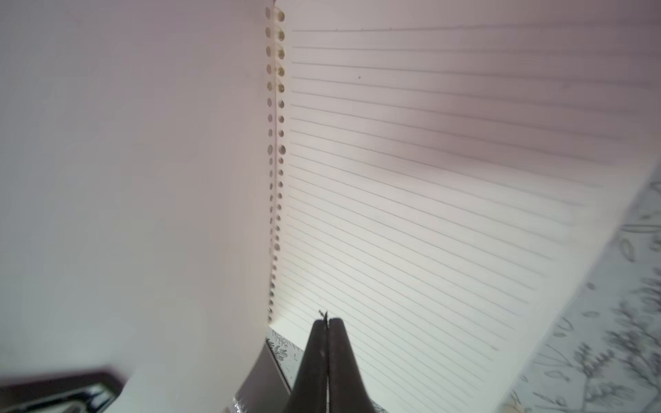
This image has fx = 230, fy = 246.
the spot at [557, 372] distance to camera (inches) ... 5
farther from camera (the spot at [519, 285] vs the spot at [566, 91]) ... spot at [519, 285]
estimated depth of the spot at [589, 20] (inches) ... 3
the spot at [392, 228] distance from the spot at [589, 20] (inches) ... 4
